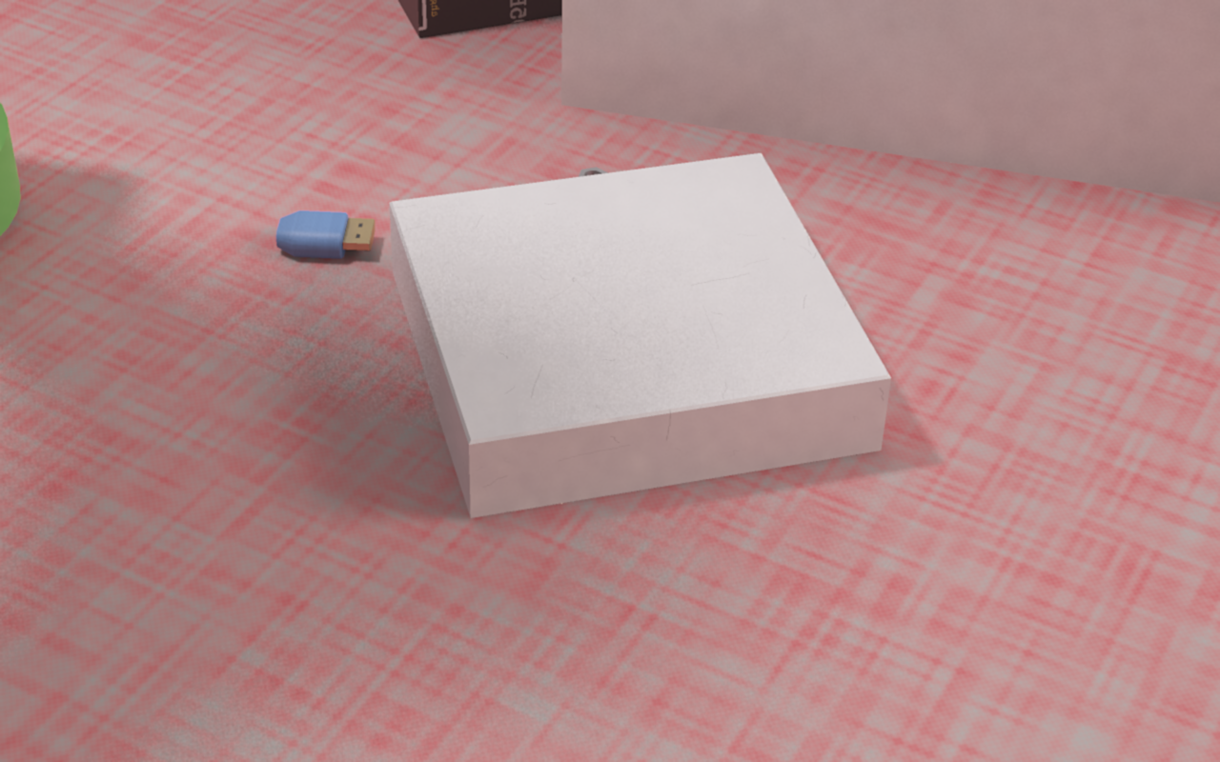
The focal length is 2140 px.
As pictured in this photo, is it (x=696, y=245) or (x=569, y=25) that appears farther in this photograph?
(x=569, y=25)

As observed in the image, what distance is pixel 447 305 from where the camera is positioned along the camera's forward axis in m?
0.638

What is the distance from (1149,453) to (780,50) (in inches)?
7.91

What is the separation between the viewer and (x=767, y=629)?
1.901 ft

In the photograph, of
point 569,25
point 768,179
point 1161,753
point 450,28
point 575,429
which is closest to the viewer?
point 1161,753

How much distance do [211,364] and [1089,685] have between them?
0.921ft

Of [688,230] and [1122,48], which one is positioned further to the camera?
[1122,48]

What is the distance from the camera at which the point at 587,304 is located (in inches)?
25.22

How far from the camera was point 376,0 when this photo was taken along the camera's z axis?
0.836 meters

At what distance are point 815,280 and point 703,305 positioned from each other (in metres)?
0.037

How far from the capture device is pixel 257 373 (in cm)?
65.8

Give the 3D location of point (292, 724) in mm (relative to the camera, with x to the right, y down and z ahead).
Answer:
(-82, 88, 549)

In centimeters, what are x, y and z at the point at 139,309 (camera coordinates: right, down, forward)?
(-15.0, -2.3, 68.1)

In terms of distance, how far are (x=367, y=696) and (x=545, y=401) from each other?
101 mm

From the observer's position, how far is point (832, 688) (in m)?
0.563

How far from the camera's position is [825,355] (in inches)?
24.58

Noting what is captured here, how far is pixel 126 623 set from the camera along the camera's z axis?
1.888ft

